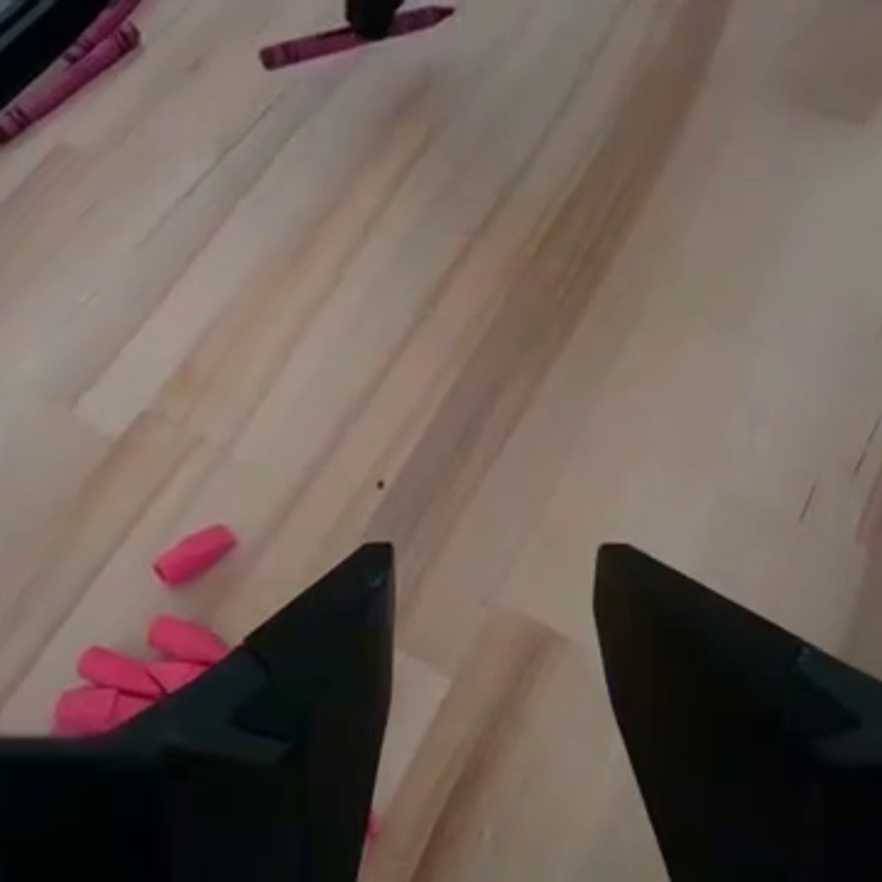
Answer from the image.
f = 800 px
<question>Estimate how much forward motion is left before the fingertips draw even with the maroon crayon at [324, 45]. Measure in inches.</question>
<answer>10.9 inches.</answer>
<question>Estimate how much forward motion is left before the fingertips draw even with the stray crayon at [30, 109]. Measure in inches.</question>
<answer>10.9 inches.</answer>
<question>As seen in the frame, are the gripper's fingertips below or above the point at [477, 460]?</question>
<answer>Below.</answer>
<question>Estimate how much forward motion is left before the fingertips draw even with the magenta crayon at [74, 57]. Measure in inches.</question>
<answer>11.8 inches.</answer>
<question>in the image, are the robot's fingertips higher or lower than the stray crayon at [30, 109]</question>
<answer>Lower.</answer>
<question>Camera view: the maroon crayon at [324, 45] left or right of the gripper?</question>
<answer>Left.</answer>
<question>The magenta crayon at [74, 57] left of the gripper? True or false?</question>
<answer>True.</answer>
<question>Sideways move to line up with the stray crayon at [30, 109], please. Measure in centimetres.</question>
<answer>Left by 18.8 centimetres.</answer>
